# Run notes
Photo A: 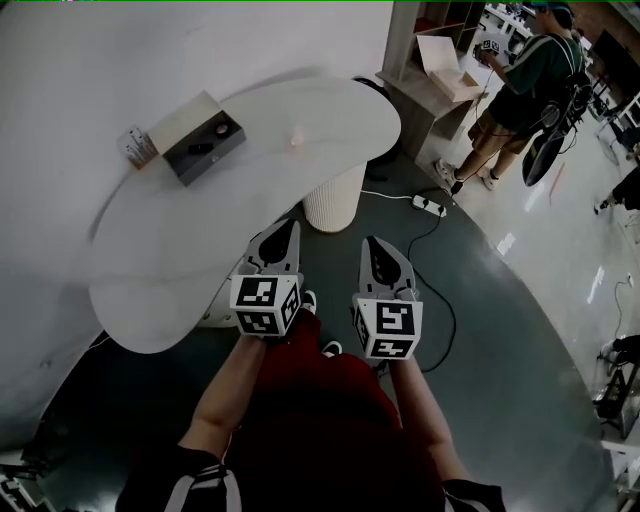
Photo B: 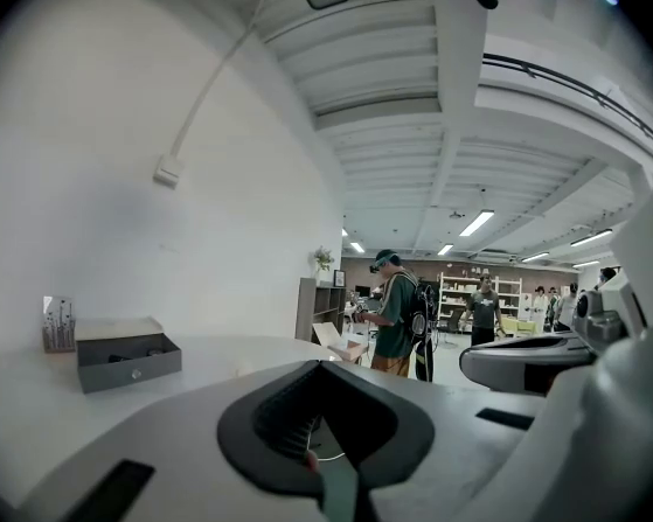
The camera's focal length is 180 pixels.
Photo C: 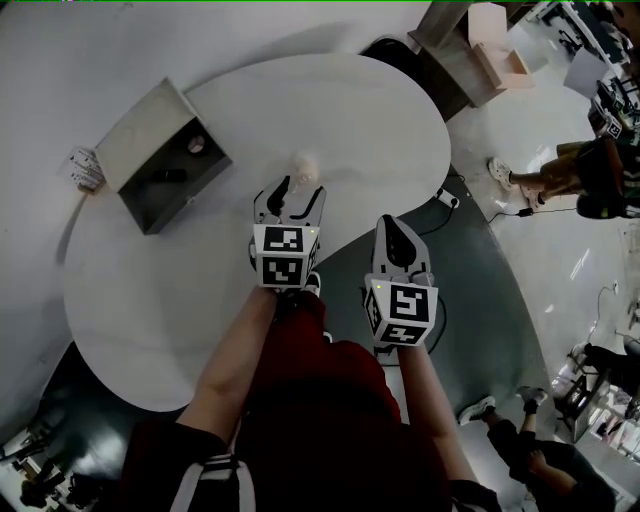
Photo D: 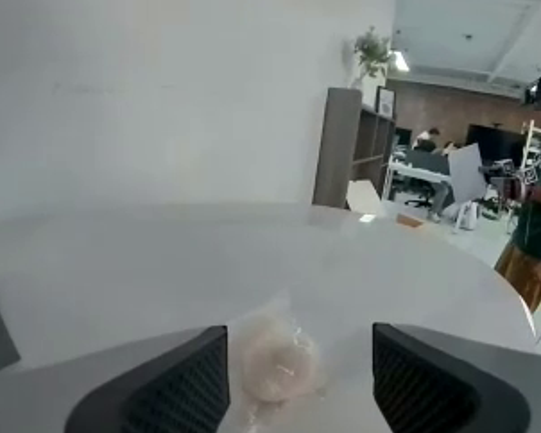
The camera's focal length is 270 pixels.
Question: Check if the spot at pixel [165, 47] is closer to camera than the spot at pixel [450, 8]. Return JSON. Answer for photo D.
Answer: {"result": true}

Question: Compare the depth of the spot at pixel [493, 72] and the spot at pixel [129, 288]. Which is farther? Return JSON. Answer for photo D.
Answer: {"result": "spot at pixel [493, 72]"}

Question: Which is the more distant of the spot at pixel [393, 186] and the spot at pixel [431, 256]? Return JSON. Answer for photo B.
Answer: {"result": "spot at pixel [431, 256]"}

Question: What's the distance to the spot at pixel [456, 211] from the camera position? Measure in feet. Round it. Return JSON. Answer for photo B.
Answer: {"result_ft": 9}

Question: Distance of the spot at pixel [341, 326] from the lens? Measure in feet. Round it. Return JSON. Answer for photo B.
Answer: {"result_ft": 6}

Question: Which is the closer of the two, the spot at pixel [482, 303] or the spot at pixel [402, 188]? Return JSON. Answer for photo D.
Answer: {"result": "spot at pixel [482, 303]"}

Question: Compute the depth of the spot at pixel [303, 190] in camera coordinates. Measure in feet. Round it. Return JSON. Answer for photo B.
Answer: {"result_ft": 4}

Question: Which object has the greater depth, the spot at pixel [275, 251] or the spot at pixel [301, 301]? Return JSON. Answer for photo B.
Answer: {"result": "spot at pixel [301, 301]"}

